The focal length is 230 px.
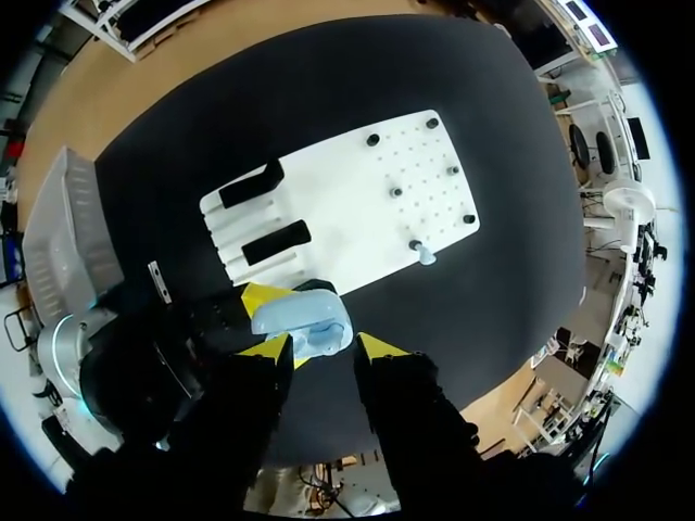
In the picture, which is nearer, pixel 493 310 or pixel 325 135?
pixel 325 135

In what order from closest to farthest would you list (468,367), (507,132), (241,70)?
(241,70)
(507,132)
(468,367)

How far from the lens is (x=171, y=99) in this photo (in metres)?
0.20

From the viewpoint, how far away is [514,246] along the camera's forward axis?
0.868 ft

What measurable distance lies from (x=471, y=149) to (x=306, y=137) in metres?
0.21

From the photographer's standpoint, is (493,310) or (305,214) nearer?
(305,214)

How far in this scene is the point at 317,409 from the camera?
277mm

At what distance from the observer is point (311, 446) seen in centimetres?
29.2

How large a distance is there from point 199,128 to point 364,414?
451mm

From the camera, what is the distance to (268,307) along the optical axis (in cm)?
10.7

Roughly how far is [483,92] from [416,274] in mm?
298

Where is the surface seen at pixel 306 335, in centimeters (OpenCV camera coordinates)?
(-1.5, 4.5, 12.0)

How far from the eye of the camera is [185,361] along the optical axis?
0.405 ft

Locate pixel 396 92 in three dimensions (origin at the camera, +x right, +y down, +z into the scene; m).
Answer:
(0.077, -0.194, 0.220)

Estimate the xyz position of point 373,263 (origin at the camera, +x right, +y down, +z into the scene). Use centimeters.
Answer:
(4.2, 1.0, 24.3)

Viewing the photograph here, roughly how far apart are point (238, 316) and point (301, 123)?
0.669 ft

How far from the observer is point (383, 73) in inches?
8.46

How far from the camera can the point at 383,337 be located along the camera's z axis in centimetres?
26.5

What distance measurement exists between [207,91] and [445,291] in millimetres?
394

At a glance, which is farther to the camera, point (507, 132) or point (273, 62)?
point (507, 132)

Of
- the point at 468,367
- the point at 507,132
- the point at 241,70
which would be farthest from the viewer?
the point at 468,367

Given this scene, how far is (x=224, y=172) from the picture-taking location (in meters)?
0.22

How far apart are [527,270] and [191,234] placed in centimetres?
48.2
